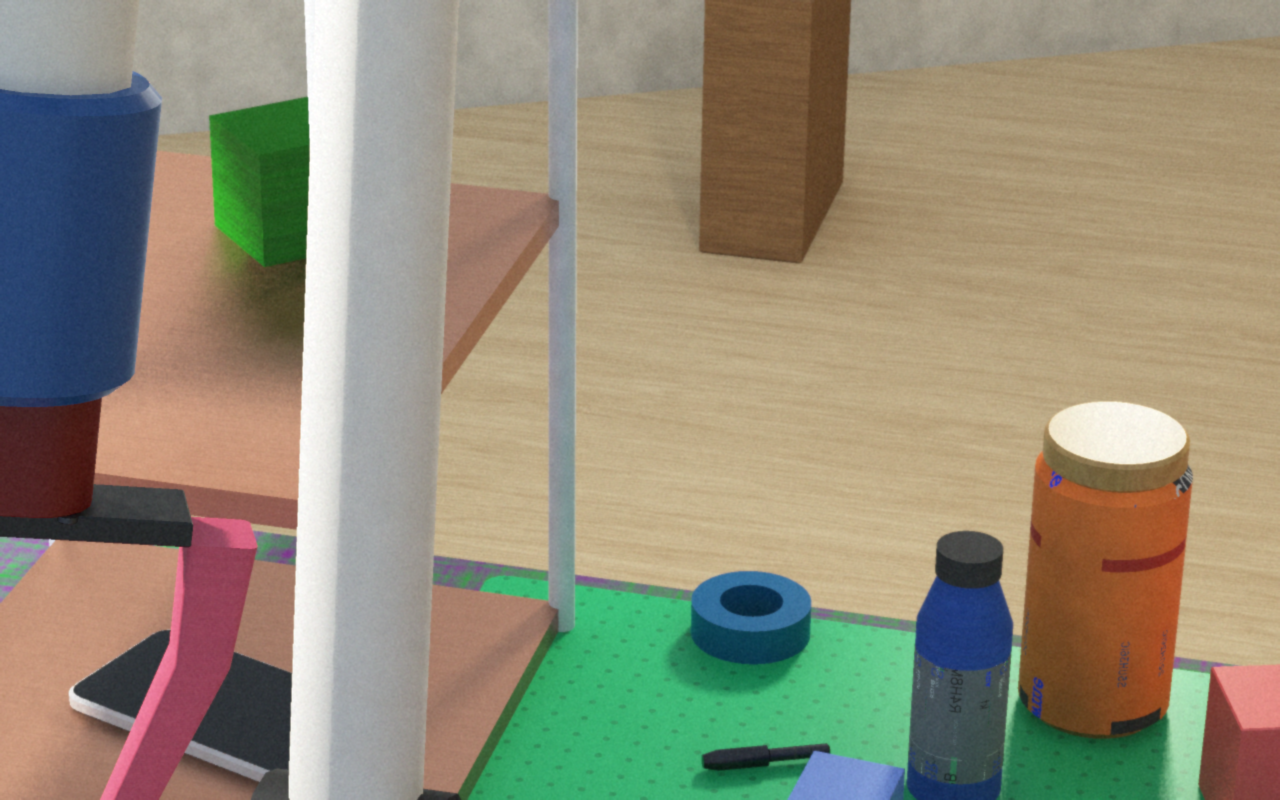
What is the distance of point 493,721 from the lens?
147.5 cm

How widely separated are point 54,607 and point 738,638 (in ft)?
1.125

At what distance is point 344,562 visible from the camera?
1.022 metres

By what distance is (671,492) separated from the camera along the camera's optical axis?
3670 mm

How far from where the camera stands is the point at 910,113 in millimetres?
4779

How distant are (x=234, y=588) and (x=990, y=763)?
0.771 metres

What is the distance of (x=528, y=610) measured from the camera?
1568mm

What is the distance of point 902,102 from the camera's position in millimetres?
4820

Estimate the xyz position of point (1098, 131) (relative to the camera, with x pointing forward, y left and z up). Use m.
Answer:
(4.721, -0.693, 0.406)

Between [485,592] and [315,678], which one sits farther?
[485,592]

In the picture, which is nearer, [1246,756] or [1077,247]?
[1246,756]

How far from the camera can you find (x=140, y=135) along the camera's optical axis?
2.193 feet

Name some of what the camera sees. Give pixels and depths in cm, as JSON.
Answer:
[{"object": "plug", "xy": [757, 756], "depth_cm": 146.1}, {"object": "jar", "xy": [1105, 569], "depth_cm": 144.5}]

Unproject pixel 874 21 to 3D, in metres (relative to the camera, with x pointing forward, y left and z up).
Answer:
(4.900, -0.368, 0.594)

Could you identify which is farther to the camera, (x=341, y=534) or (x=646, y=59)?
(x=646, y=59)

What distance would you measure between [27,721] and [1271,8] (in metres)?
3.928

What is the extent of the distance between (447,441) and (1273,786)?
244.2 cm

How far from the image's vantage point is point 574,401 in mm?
1522
